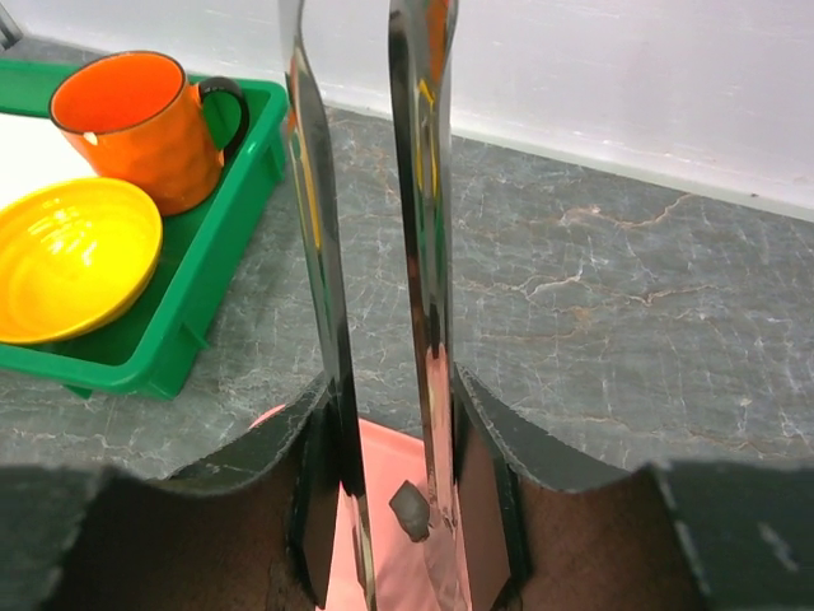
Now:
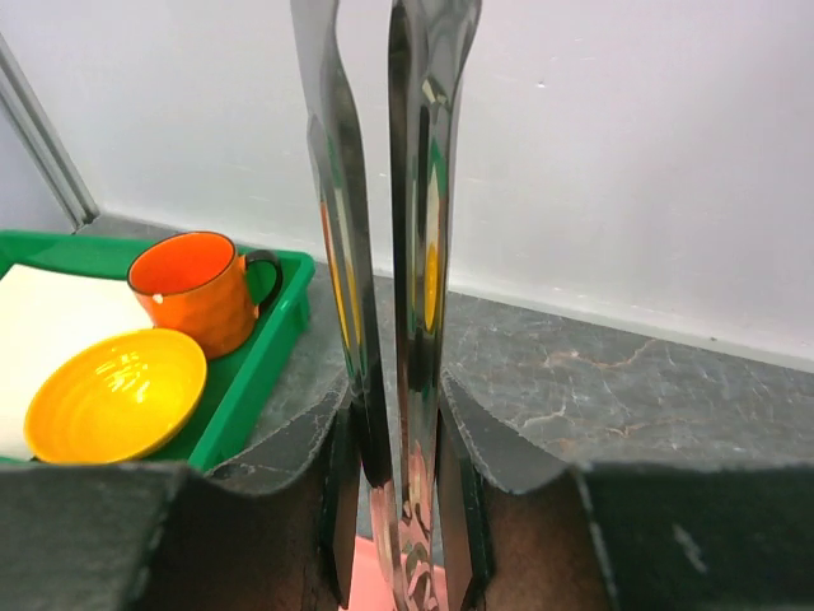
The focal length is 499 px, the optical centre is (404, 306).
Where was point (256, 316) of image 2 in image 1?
[221, 163]
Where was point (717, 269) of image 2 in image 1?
[783, 106]
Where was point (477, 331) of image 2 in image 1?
[483, 183]
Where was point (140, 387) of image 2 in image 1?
[86, 249]
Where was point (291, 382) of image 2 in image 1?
[267, 241]
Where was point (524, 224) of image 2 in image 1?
[548, 46]
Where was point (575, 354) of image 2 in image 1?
[596, 211]
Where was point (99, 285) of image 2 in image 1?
[29, 126]
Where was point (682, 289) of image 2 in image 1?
[731, 133]
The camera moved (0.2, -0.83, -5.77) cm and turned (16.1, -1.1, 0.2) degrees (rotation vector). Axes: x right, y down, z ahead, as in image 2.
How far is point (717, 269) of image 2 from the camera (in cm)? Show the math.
Match in image 1: (783, 106)
Lens distortion: small
Corrected for the turn = (783, 106) rotated by (-16.1, 1.1, -0.2) degrees = (771, 253)
Parallax in x = 771 − 717 = 54 px
Pixels from centre = 771 − 404 = 367 px
Depth = (focal length × move right − pixels from centre × move ahead) ÷ parallax = (499 × 0.2 − 367 × (-5.77)) ÷ 54 = (99.8 − (-2117.59)) ÷ 54 = 2217.39 ÷ 54 = 41.1 cm
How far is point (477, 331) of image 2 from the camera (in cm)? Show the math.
Match in image 1: (483, 183)
Lens distortion: small
Corrected for the turn = (483, 183) rotated by (-16.1, 1.1, -0.2) degrees = (490, 325)
Parallax in x = 490 − 477 = 13 px
Pixels from centre = 490 − 404 = 86 px
Depth = (focal length × move right − pixels from centre × move ahead) ÷ parallax = (499 × 0.2 − 86 × (-5.77)) ÷ 13 = (99.8 − (-496.22)) ÷ 13 = 596.02 ÷ 13 = 45.8 cm
